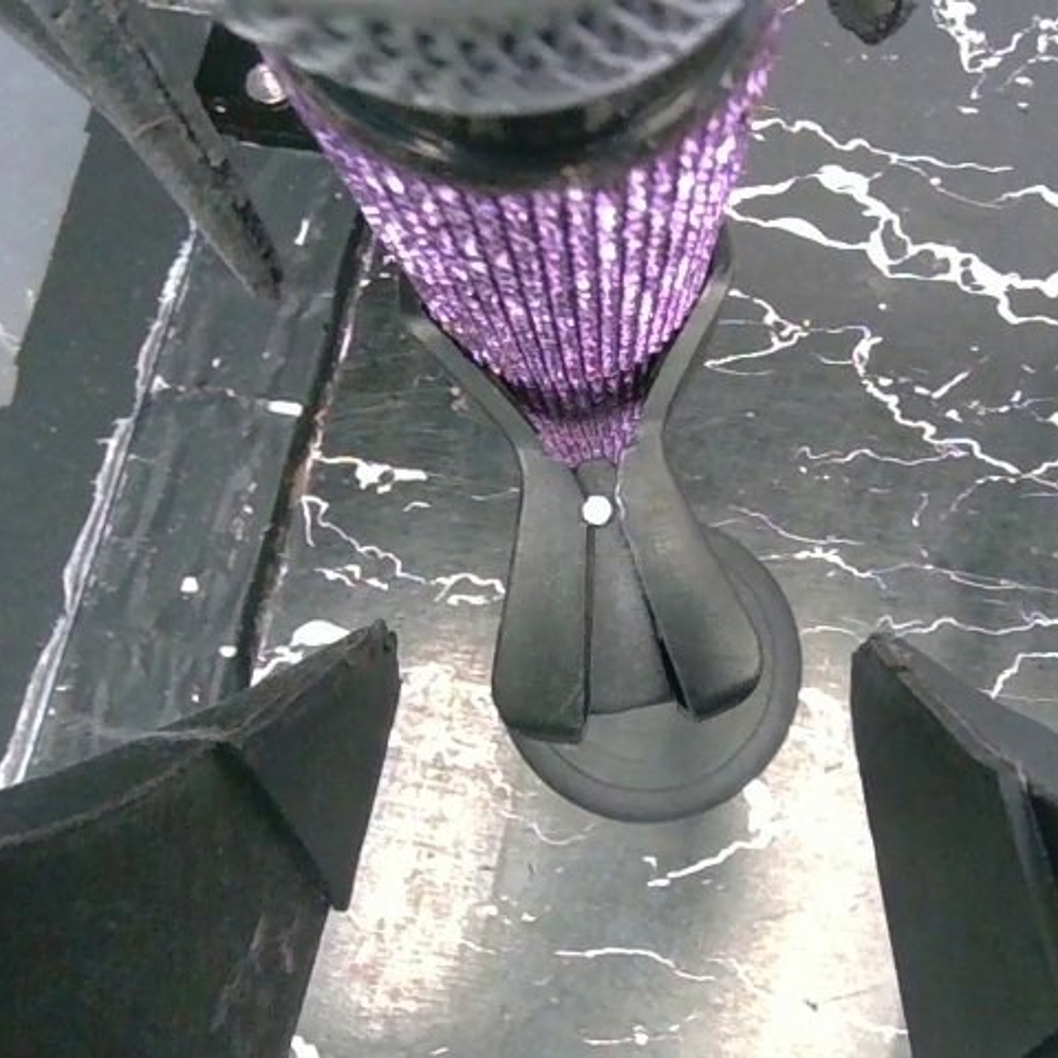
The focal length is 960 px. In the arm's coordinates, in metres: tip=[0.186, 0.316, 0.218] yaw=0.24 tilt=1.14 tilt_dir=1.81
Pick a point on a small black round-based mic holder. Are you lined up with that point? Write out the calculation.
Small black round-based mic holder: at (629, 748)
Where the gripper would land if lowered vertically: (643, 734)
Offset right in the image ≈ -0.005 m
Offset up in the image ≈ -0.004 m
Image right, in the arm's axes = (cos(yaw), sin(yaw)) = (cos(0.24), sin(0.24)) = (0.971, 0.238)
Image up, in the arm's axes = (-sin(yaw), cos(yaw)) = (-0.238, 0.971)
Move = offset right × image right + offset up × image up = -0.005 × (0.971, 0.238) + (-0.004) × (-0.238, 0.971) = (-0.004, -0.005) m
Target = tip + move = (0.186, 0.316) + (-0.004, -0.005) = (0.182, 0.311) m
Length of the move = √((-0.004)² + (-0.005)²) = 0.006 m
Lined up (within 0.02 m)? 0.006 < 0.02, so yes
